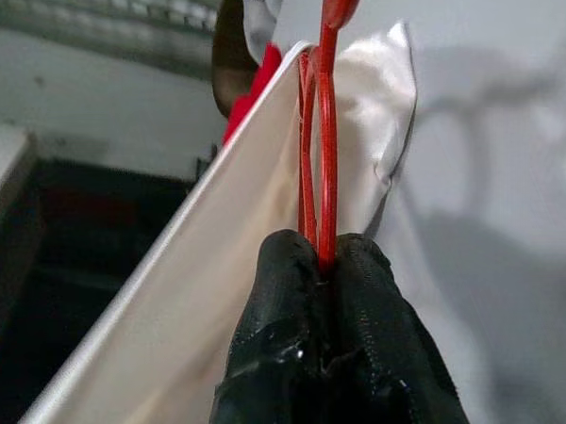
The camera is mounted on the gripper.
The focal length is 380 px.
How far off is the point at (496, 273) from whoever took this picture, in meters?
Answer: roughly 0.125 m
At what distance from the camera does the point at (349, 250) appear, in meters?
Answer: roughly 0.084 m
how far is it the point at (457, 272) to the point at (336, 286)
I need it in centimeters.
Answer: roughly 8.6 cm
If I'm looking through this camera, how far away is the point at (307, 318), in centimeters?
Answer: roughly 6.3 cm
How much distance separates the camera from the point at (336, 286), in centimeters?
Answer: roughly 7.7 cm
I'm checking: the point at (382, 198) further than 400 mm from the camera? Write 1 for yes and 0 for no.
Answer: 0
